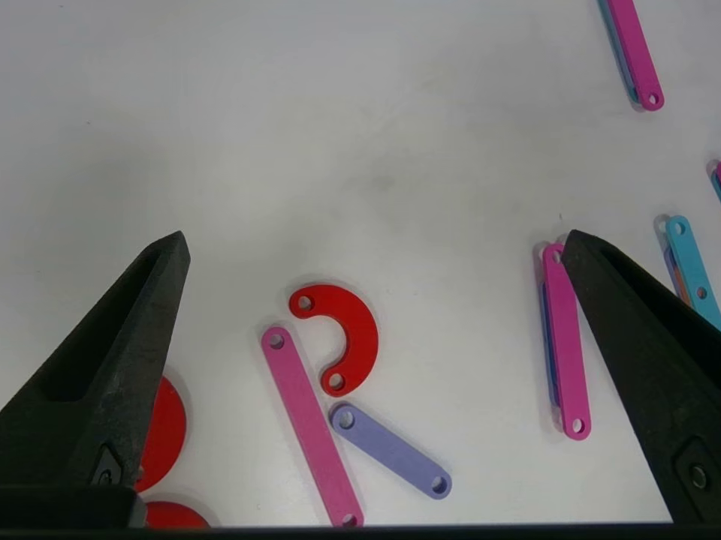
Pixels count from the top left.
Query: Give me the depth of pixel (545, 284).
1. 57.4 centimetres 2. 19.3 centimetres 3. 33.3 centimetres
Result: 3
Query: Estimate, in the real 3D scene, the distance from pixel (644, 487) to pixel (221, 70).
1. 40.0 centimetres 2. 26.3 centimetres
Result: 1
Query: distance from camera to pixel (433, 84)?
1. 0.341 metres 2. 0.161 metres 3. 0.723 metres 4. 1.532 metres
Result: 1
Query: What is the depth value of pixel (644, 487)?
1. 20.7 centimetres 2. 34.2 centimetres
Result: 2
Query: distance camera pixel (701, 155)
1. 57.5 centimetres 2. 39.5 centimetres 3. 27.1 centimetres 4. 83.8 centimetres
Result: 2
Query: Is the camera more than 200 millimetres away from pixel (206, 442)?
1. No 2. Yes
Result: 2
